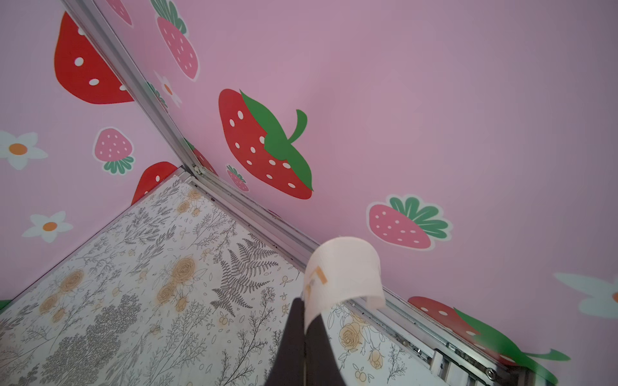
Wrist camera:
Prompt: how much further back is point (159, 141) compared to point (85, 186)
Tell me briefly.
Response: The gap is 0.081 m.

